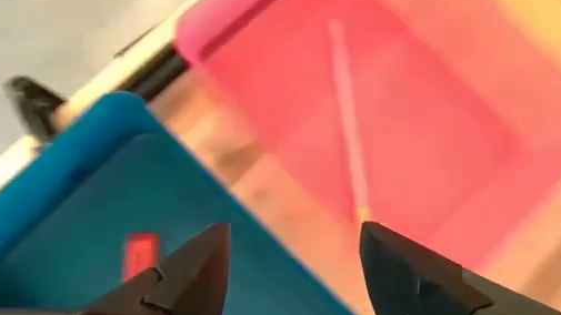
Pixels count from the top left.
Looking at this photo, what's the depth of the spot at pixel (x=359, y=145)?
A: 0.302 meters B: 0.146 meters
A: 0.302 meters

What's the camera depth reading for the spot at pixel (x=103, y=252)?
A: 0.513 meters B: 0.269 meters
B: 0.269 meters

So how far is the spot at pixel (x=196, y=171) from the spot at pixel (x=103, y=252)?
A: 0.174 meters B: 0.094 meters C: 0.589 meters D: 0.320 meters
B: 0.094 meters

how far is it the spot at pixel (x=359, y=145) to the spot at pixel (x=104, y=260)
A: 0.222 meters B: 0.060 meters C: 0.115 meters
A: 0.222 meters

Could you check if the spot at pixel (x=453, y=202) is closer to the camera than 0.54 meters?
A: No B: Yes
B: Yes

